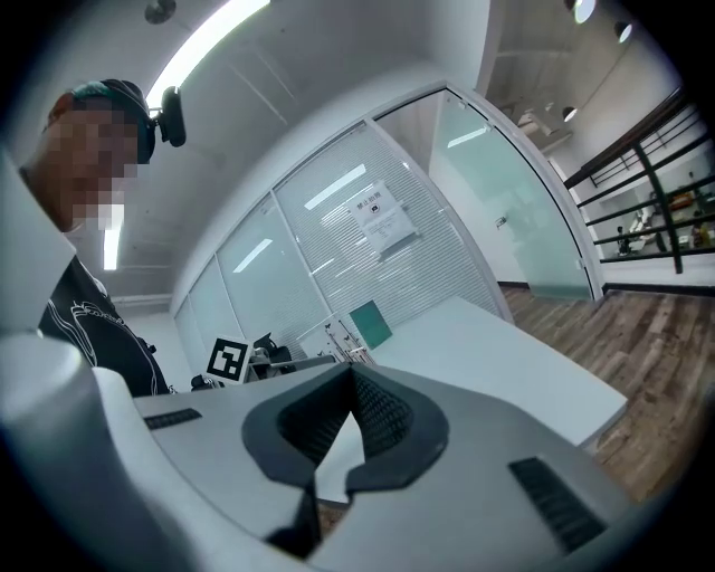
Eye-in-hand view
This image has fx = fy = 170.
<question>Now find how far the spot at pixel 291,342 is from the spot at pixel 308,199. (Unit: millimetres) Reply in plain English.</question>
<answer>The vector from the spot at pixel 308,199 to the spot at pixel 291,342 has a length of 1276 mm.</answer>
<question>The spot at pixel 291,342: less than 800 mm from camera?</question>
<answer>Nope.</answer>
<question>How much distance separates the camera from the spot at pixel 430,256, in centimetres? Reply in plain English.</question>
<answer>The camera is separated from the spot at pixel 430,256 by 107.6 cm.</answer>
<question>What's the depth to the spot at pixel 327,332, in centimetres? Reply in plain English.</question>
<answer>The spot at pixel 327,332 sits 29.9 cm from the camera.</answer>
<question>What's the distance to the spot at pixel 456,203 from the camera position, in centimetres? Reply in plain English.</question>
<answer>Looking through the camera, the spot at pixel 456,203 is about 228.4 cm away.</answer>
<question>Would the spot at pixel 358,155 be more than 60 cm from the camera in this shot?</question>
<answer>Yep.</answer>
